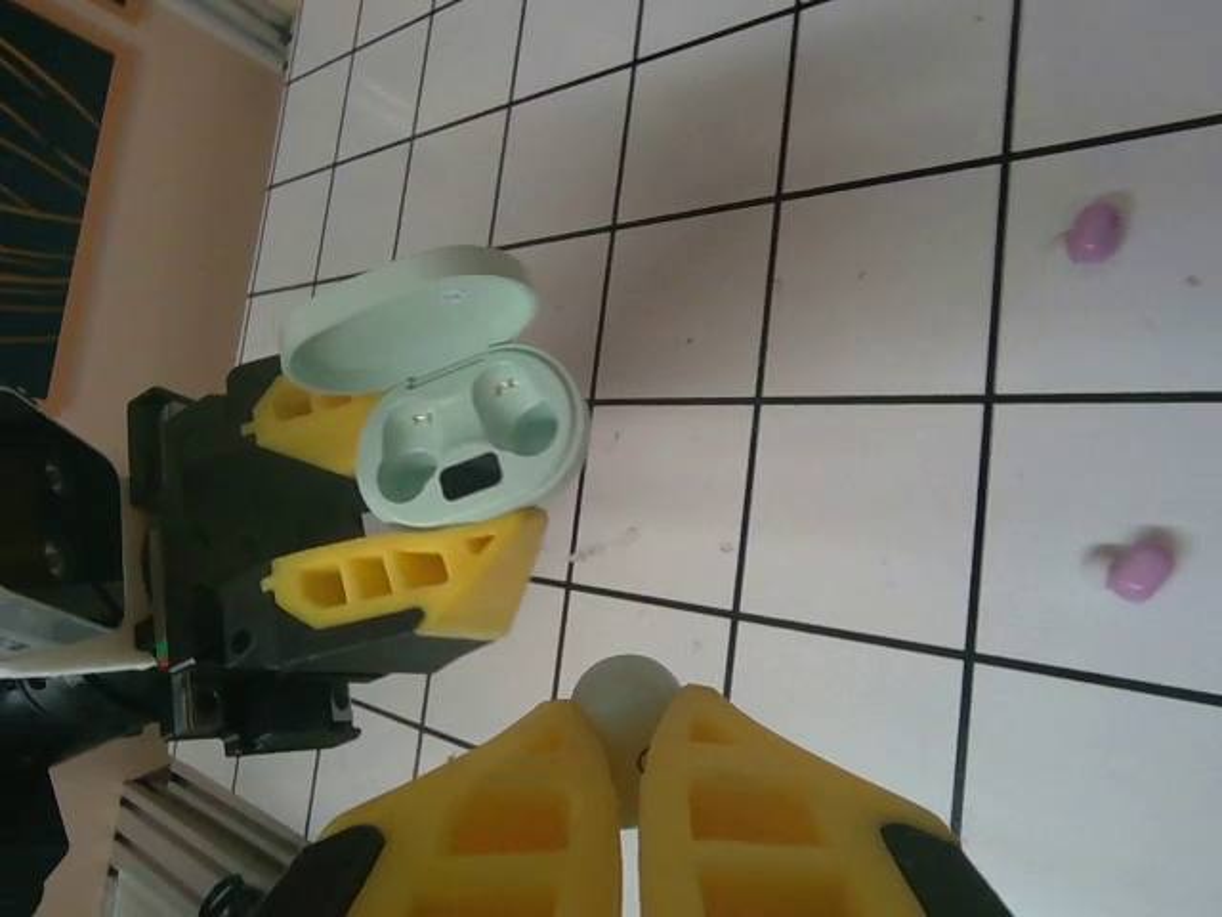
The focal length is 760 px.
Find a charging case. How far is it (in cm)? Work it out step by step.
Pixel: (478, 430)
Edges: (380, 270), (493, 517)
Span in pixels = sqrt((493 - 380)**2 + (517 - 270)**2) = 272 px
Actual span ~ 5.9 cm
Distance from the camera = focal length * actual span / span in pixels = 760 * 5.9 / 272 = 16.5 cm
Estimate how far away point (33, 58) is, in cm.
60.8
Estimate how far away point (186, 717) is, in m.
0.178
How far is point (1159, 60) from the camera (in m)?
0.277
